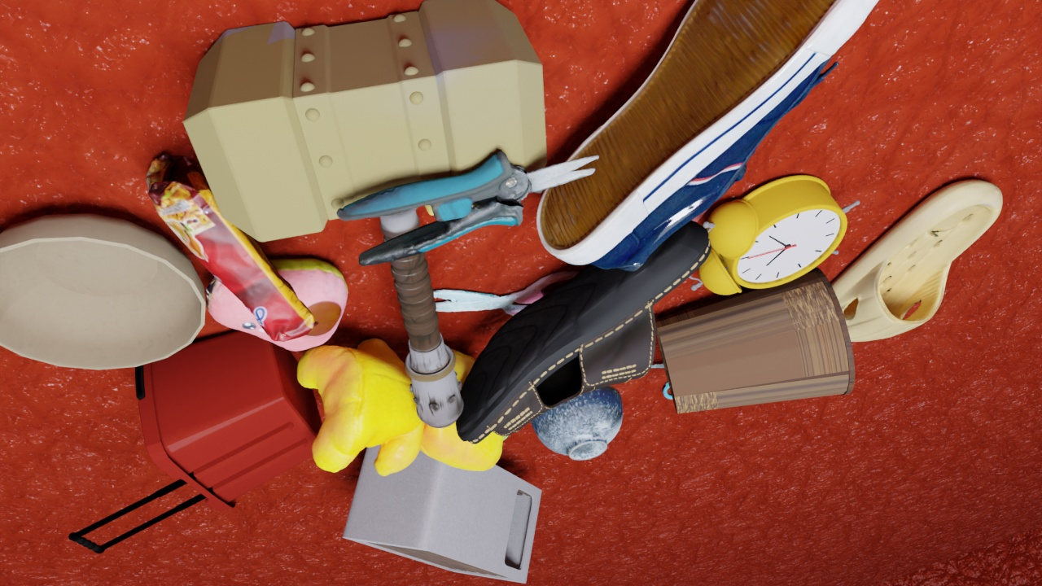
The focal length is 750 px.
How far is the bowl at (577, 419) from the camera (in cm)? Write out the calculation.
Edges: (538, 438), (622, 401)
Real span across the view ≈ 11.0 cm
Apparent span = √((622 - 538)² + (438 - 401)²) = 92 px
Distance from the camera = focal length × real span / apparent span = 750 × 11.0 / 92 = 89.7 cm
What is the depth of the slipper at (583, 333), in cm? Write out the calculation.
Edges: (461, 439), (706, 233)
Real span across the view ≈ 26.9 cm
Apparent span = √((706 - 461)² + (439 - 233)²) = 320 px
Distance from the camera = focal length × real span / apparent span = 750 × 26.9 / 320 = 63.0 cm
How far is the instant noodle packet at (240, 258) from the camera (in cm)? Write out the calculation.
Edges: (153, 159), (295, 338)
Real span across the view ≈ 15.2 cm
Apparent span = √((295 - 153)² + (338 - 159)²) = 228 px
Distance from the camera = focal length × real span / apparent span = 750 × 15.2 / 228 = 50.0 cm
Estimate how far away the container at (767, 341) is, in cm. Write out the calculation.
Edges: (668, 378), (848, 328)
Real span across the view ≈ 19.1 cm
Apparent span = √((848 - 668)² + (378 - 328)²) = 187 px
Distance from the camera = focal length × real span / apparent span = 750 × 19.1 / 187 = 76.6 cm
